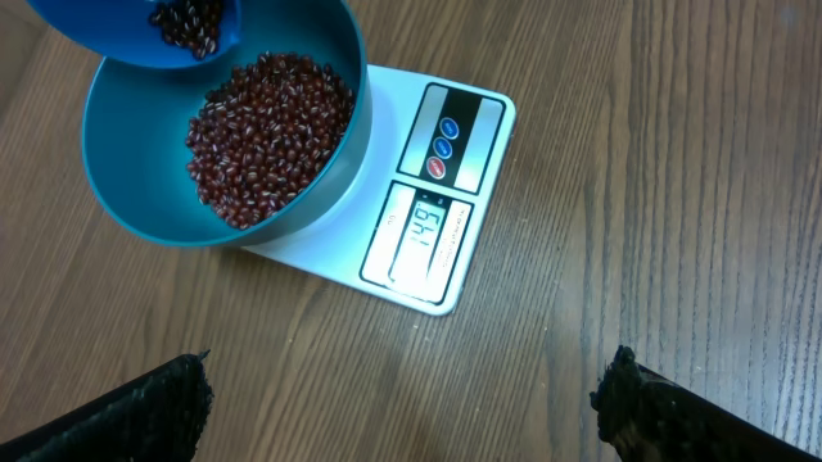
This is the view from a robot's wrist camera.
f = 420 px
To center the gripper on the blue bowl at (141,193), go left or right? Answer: Left.
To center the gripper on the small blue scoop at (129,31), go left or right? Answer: Left.
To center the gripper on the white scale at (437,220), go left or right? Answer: Right.
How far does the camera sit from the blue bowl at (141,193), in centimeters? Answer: 24.2 cm.
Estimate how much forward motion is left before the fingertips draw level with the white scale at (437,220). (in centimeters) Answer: 17.1 cm.
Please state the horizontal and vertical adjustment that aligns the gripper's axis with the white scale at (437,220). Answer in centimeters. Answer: Right: 1.6 cm, then down: 3.8 cm.
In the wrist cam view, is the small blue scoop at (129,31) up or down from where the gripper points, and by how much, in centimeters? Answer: Up: 7.2 cm.
